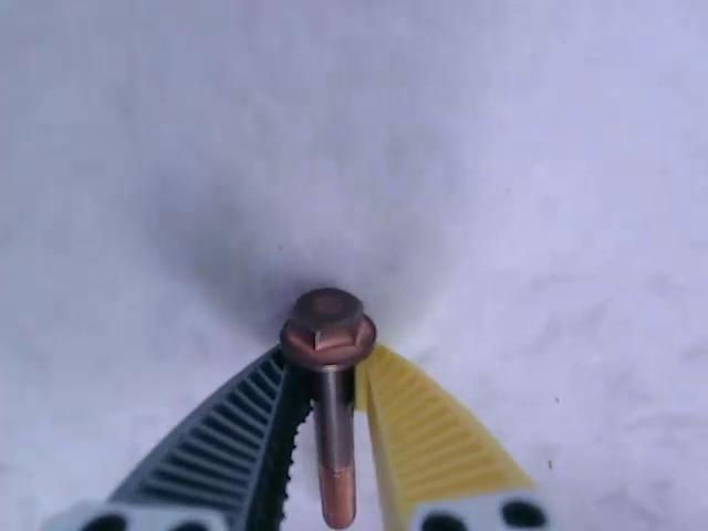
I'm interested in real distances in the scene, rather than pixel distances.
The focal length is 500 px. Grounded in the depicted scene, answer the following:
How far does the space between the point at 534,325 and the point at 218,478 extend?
8.2cm

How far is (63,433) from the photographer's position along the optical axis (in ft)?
0.438

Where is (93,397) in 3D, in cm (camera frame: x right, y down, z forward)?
(-6.8, 3.4, 12.9)

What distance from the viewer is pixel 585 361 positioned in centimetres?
13.0

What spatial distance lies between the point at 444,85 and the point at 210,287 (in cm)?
6.9

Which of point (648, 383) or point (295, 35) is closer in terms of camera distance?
point (295, 35)

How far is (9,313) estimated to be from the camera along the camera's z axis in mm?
119

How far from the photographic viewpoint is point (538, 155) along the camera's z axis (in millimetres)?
109

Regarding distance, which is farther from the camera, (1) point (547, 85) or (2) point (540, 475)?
(2) point (540, 475)

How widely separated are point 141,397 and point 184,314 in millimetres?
28

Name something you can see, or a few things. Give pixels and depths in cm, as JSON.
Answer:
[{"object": "copper bolt", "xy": [329, 335], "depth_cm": 10.4}]

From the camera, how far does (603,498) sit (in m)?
0.150

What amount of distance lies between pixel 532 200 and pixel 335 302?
5.0cm

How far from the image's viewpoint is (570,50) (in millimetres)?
101

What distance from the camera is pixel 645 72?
103 millimetres

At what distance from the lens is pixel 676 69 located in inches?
4.06

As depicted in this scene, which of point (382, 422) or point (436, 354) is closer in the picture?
point (382, 422)

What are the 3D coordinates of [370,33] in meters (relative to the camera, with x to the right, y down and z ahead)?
(0.003, -0.046, 0.098)
